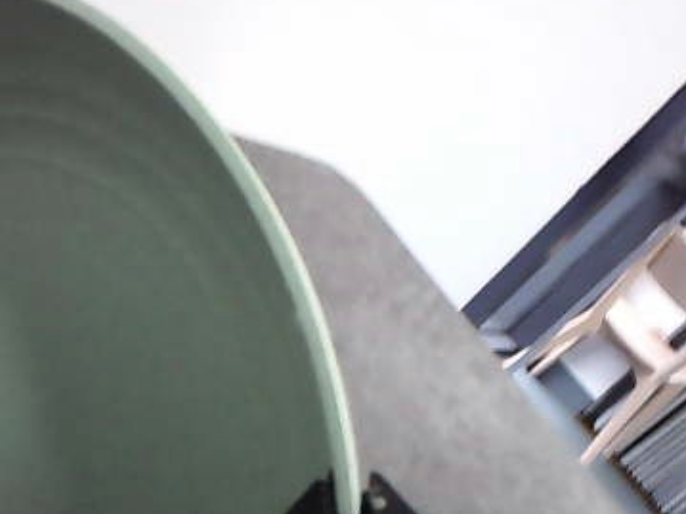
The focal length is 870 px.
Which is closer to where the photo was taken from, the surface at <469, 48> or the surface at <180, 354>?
The surface at <180, 354>.

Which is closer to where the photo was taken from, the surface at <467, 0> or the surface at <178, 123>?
The surface at <178, 123>.

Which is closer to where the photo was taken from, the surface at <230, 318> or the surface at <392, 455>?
The surface at <230, 318>.

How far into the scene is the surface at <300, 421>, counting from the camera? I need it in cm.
14.6 cm.

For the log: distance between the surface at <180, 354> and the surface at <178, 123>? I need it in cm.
4.3 cm.

